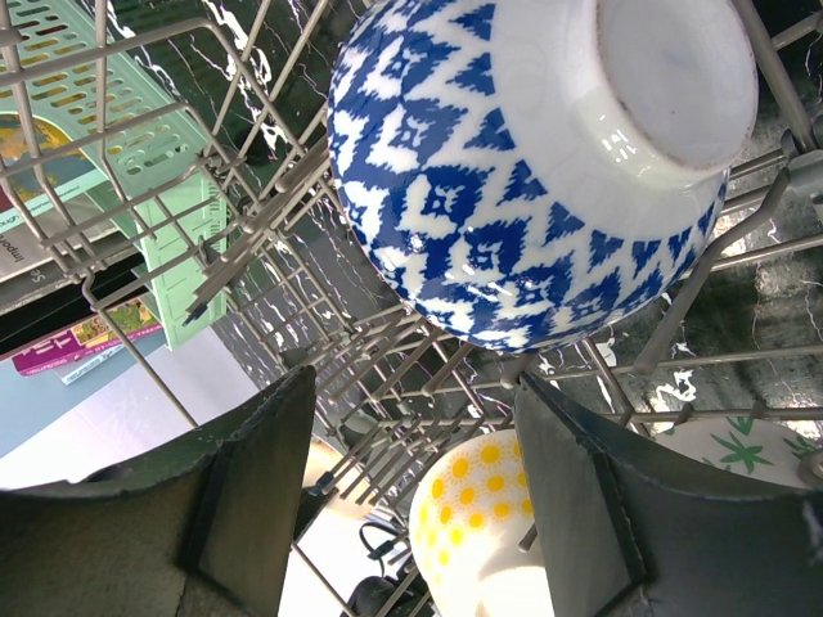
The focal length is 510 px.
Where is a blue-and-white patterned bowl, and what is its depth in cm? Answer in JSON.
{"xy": [533, 151], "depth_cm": 9.9}
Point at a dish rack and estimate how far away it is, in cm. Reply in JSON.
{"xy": [381, 346], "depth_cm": 44.7}
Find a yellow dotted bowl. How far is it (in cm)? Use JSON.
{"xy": [470, 517], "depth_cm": 22.0}
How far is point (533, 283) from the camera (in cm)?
11.2
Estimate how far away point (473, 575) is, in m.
0.214
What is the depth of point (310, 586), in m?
0.902
